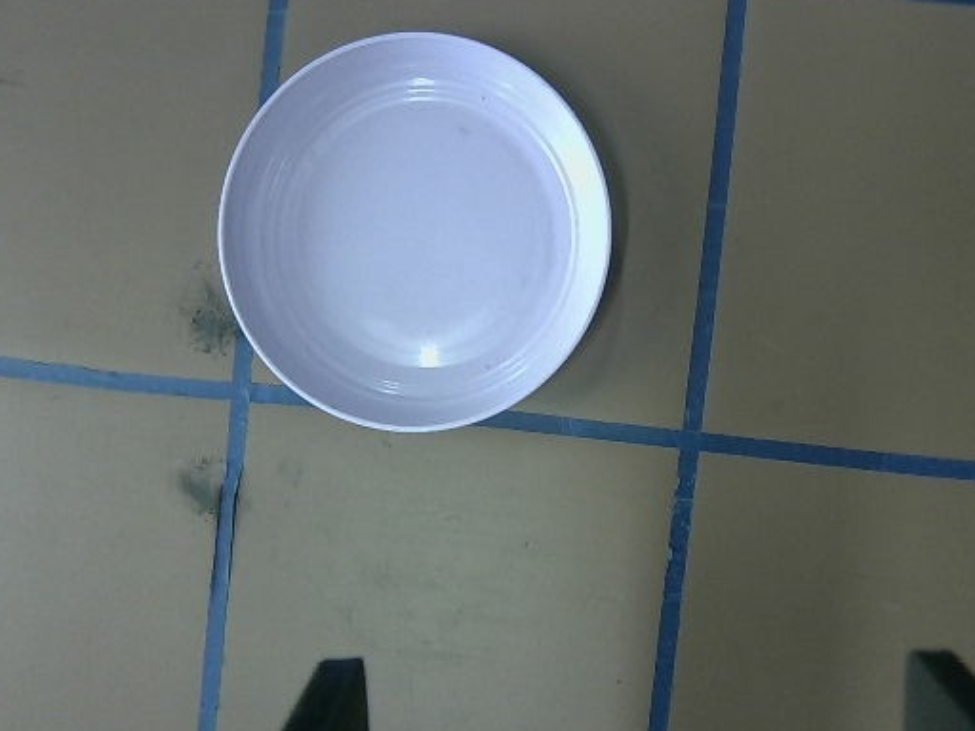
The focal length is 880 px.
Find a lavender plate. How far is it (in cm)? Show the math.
Pixel: (414, 231)
Opposite edges: (415, 33), (415, 431)
Size in pixels = 431 - 33 = 398 px
Physical size ≈ 19.7 cm
Distance from the camera = focal length × physical size / size in pixels = 880 × 19.7 / 398 = 43.6 cm
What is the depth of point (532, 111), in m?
0.44
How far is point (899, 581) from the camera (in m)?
0.45
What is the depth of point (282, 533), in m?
0.47
